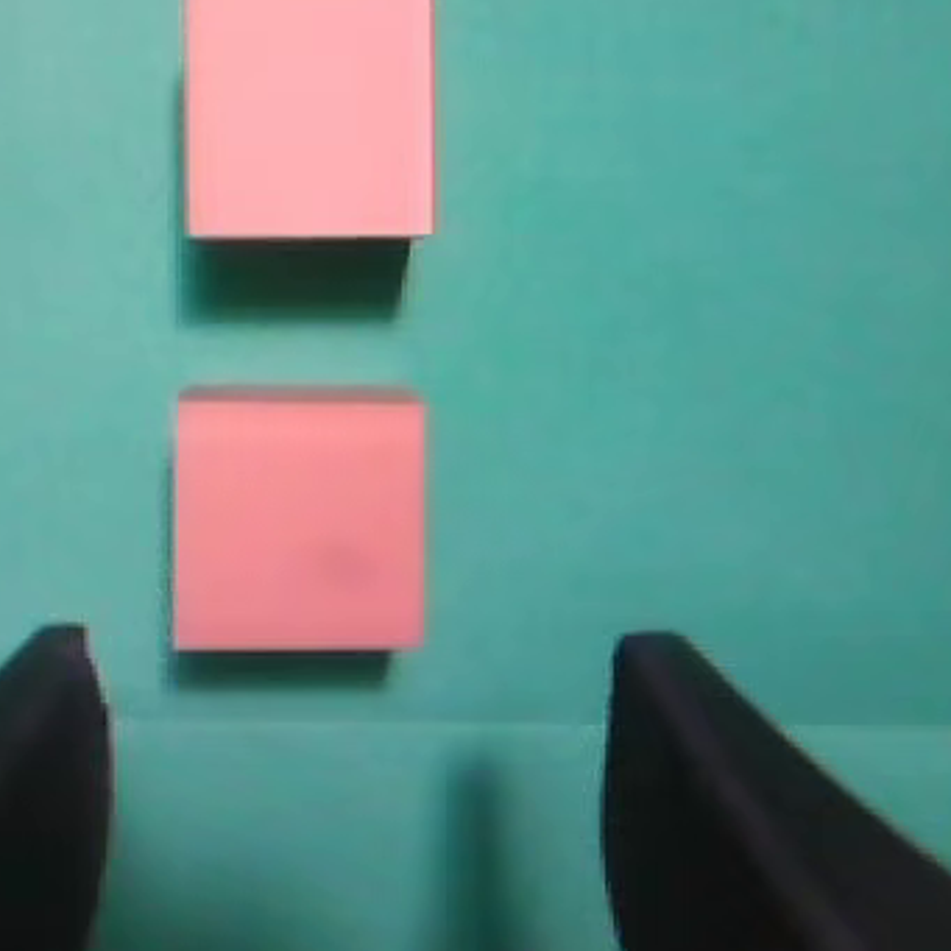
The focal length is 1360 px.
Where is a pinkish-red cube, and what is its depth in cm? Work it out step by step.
Pixel: (297, 534)
Endpoints: (299, 391), (299, 648)
Span in the image = 648 - 391 = 257 px
Physical span ≈ 3.1 cm
Depth = focal length · physical span / span in the image = 1360 · 3.1 / 257 = 16.4 cm
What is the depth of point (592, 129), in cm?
19.5
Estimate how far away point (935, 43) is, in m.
0.197
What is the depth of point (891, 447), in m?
0.198
